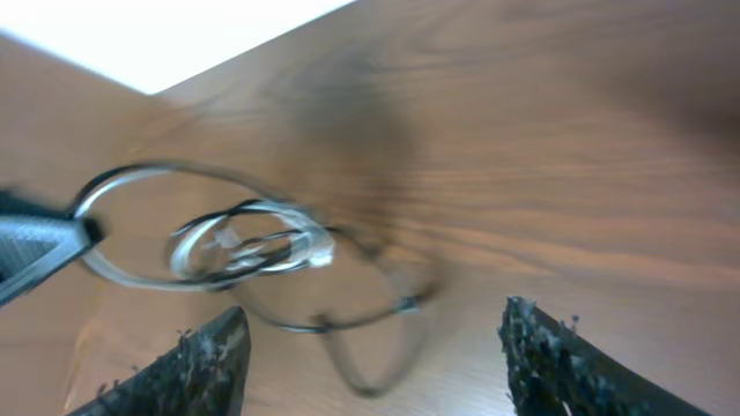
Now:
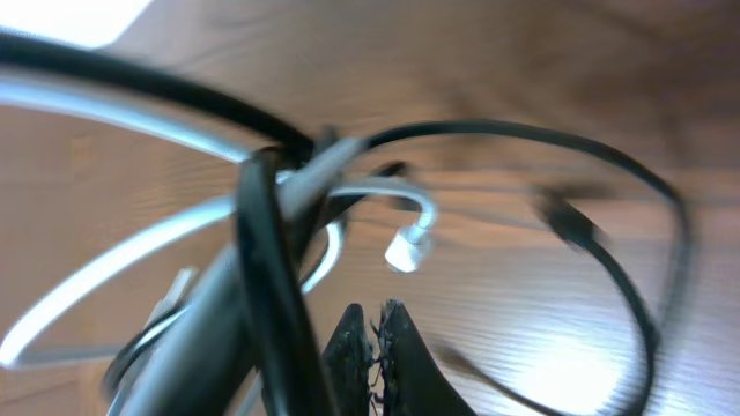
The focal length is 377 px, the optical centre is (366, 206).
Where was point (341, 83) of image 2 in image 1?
[336, 152]
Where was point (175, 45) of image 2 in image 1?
[233, 97]
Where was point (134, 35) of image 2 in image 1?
[204, 81]
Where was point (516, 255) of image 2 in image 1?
[404, 265]
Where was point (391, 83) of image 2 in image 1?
[363, 159]
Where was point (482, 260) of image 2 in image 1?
[387, 266]
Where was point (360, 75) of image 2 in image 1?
[347, 150]
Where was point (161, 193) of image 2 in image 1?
[194, 197]
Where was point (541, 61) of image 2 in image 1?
[434, 166]
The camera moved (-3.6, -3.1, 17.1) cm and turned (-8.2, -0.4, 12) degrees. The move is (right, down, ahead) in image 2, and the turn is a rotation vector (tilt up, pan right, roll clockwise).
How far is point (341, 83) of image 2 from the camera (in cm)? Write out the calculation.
Same point in image 1: (336, 152)
Lens distortion: small
With the camera's turn undone = (336, 152) rotated by (8.2, 0.4, -12) degrees = (321, 103)
Parallax in x = 321 - 341 = -20 px
Pixels from centre = 321 - 366 = -45 px
Depth = (focal length * move right - pixels from centre * move ahead) / parallax = (377 * (-3.6) - (-45) * 17.1) / (-20) = (-1357.2 - (-769.5)) / (-20) = -587.7 / (-20) = 29.4 cm
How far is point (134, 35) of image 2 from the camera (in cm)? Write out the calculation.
Same point in image 1: (204, 81)
Lens distortion: small
With the camera's turn undone = (204, 81) rotated by (8.2, 0.4, -12) degrees = (169, 58)
Parallax in x = 169 - 134 = 35 px
Pixels from centre = 169 - 366 = -197 px
Depth = (focal length * move right - pixels from centre * move ahead) / parallax = (377 * (-3.6) - (-197) * 17.1) / 35 = (-1357.2 - (-3368.7)) / 35 = 2011.5 / 35 = 57.5 cm
